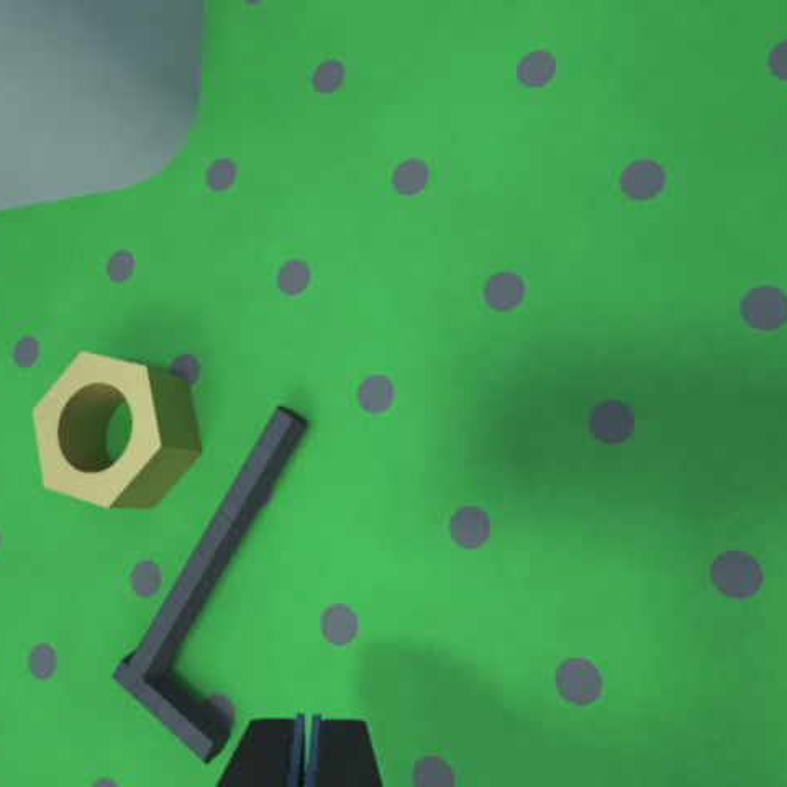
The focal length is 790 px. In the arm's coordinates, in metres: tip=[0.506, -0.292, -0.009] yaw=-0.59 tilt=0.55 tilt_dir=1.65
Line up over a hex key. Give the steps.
Hex key: pixel (199, 587)
Spot straight below the gripper: (401, 686)
Offset right in the picture ≈ -0.044 m
Offset up in the picture ≈ 0.019 m
Picture right, in the arm's axes = (cos(yaw), sin(yaw)) = (cos(-0.59), sin(-0.59)) = (0.831, -0.556)
Picture up, in the arm's axes = (-sin(yaw), cos(yaw)) = (0.556, 0.831)
Move = offset right × picture right + offset up × picture up = -0.044 × (0.831, -0.556) + 0.019 × (0.556, 0.831) = (-0.026, 0.040) m
Goal = tip + move = (0.506, -0.292) + (-0.026, 0.040) = (0.480, -0.252) m
Length of the move = √((-0.026)² + 0.040²) = 0.048 m
Lined up before moving (within 0.02 m)? 0.048 ≥ 0.02, so no
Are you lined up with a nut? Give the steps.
Nut: pixel (86, 427)
Spot straight below the gripper: (401, 686)
Offset right in the picture ≈ -0.077 m
Offset up in the picture ≈ 0.056 m
Picture right, in the arm's axes = (cos(yaw), sin(yaw)) = (cos(-0.59), sin(-0.59)) = (0.831, -0.556)
Picture up, in the arm's axes = (-sin(yaw), cos(yaw)) = (0.556, 0.831)
Move = offset right × picture right + offset up × picture up = -0.077 × (0.831, -0.556) + 0.056 × (0.556, 0.831) = (-0.033, 0.089) m
Goal = tip + move = (0.506, -0.292) + (-0.033, 0.089) = (0.473, -0.203) m
Length of the move = √((-0.033)² + 0.089²) = 0.095 m
Lined up (within 0.02 m)? 0.095 ≥ 0.02, so no
